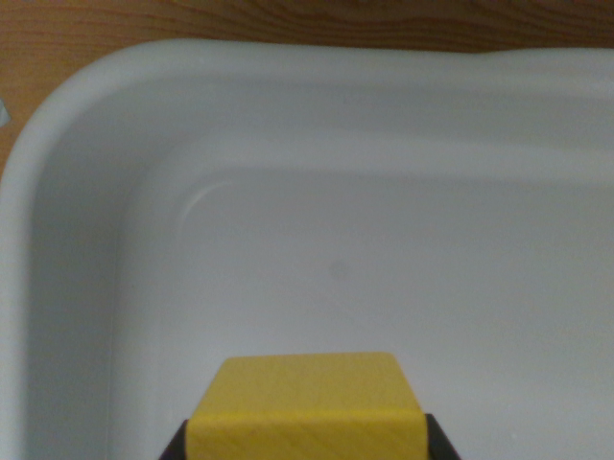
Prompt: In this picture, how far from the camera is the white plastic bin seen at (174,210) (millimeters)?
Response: 396

